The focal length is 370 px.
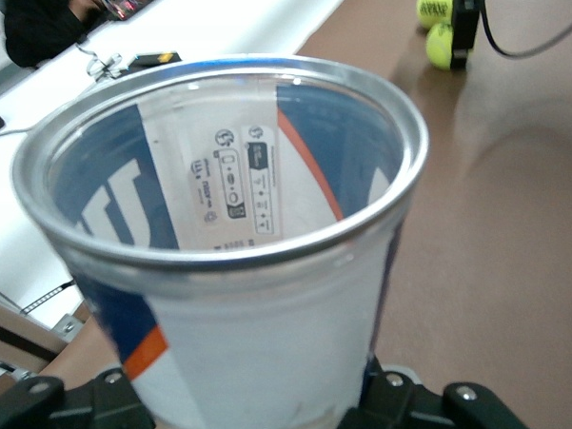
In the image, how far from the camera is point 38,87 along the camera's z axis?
88.5 centimetres

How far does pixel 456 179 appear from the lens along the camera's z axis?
1.408 ft

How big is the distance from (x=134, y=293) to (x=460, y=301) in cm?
33.6

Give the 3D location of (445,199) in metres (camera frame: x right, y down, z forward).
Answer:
(0.181, -0.017, 0.415)

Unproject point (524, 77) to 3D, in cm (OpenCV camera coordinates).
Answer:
(34.1, -19.6, 51.9)

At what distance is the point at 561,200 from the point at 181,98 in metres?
0.41

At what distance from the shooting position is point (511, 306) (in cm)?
32.5

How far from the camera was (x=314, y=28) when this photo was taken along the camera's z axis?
0.77 metres

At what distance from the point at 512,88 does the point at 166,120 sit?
0.54 metres

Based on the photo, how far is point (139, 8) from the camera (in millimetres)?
1098

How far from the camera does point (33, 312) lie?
1.434ft

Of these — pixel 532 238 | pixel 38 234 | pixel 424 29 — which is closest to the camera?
pixel 532 238

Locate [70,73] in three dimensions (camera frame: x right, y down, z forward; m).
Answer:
(-0.526, -0.345, 0.900)

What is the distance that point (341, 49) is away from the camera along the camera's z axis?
0.68 meters

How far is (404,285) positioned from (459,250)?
0.07 metres

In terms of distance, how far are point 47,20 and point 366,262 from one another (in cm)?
130.5

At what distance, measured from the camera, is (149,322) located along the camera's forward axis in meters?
0.07

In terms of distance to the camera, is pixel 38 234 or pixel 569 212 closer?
pixel 569 212

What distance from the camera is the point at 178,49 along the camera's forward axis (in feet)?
2.78

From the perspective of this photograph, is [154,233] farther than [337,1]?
No

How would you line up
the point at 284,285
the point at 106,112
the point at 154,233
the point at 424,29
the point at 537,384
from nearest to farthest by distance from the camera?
the point at 284,285, the point at 106,112, the point at 154,233, the point at 537,384, the point at 424,29

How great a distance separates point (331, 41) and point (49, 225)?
73.3 cm

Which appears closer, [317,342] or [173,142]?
[317,342]
